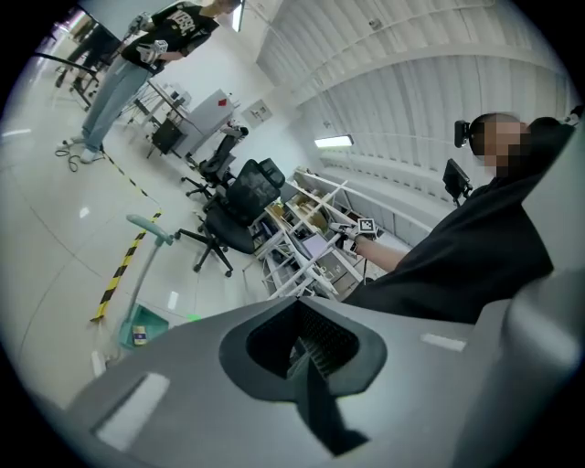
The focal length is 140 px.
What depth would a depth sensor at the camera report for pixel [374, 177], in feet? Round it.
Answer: approx. 9 feet
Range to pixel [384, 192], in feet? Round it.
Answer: approx. 8 feet
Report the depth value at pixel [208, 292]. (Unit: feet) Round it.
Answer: approx. 3 feet
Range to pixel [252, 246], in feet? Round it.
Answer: approx. 4 feet
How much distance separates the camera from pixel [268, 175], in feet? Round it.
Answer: approx. 5 feet
